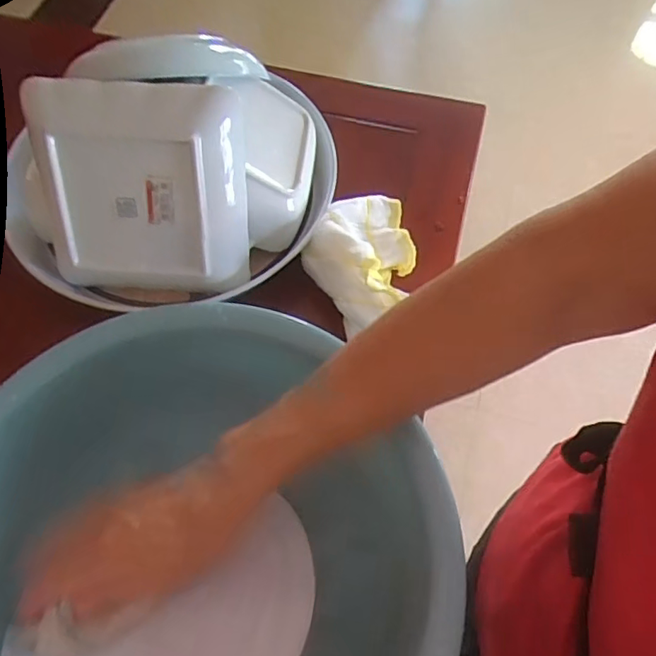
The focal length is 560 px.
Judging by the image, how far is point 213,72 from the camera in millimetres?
465

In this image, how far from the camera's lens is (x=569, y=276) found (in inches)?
10.16

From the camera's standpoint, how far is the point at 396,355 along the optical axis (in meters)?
0.30

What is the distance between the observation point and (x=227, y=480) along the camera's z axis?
319 millimetres

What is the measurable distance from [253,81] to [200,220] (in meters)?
0.14

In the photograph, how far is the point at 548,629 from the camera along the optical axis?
31.5 cm

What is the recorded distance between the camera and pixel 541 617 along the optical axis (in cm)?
32.0

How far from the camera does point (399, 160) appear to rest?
2.072 ft

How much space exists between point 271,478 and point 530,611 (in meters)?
0.17

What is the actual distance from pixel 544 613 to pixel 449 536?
6.6 centimetres

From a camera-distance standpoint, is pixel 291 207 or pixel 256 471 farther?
pixel 291 207

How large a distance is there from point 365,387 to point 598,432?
0.486 ft

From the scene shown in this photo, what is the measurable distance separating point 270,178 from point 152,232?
0.11 meters

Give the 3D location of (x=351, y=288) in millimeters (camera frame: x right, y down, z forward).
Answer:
(20, -34, 472)

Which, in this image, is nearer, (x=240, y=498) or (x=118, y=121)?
(x=240, y=498)

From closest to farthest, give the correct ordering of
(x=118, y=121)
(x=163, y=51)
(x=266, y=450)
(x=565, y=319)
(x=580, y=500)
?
(x=565, y=319) < (x=266, y=450) < (x=580, y=500) < (x=118, y=121) < (x=163, y=51)

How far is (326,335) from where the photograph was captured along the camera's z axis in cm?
38.0

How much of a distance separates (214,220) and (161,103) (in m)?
0.09

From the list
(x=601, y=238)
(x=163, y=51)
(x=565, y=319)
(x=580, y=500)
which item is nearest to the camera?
(x=601, y=238)

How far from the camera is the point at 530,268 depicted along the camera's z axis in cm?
26.6

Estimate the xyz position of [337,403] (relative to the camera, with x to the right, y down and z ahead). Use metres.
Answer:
(0.005, 0.041, 0.308)

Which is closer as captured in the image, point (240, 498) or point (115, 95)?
point (240, 498)

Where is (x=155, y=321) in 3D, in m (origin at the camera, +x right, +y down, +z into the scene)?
(-0.117, -0.005, 0.380)
